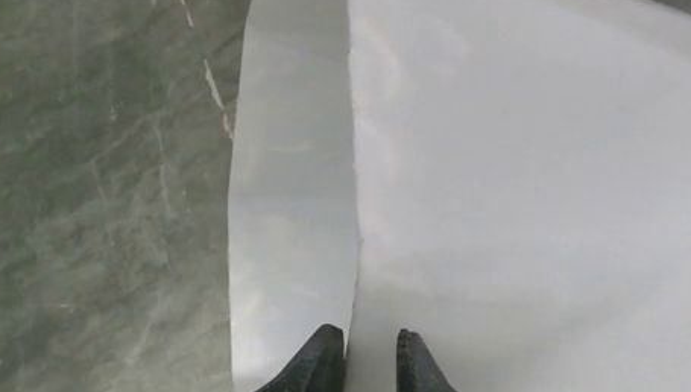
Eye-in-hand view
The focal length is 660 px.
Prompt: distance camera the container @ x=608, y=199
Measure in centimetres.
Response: 17.1 cm.

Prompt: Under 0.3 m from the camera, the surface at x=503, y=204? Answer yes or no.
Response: Yes.

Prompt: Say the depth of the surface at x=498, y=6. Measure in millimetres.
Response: 173 mm.

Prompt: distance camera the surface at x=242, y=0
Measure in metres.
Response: 0.341 m.

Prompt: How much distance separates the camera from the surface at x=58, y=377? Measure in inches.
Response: 12.6 in.

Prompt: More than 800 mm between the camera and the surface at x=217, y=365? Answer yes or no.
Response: No.

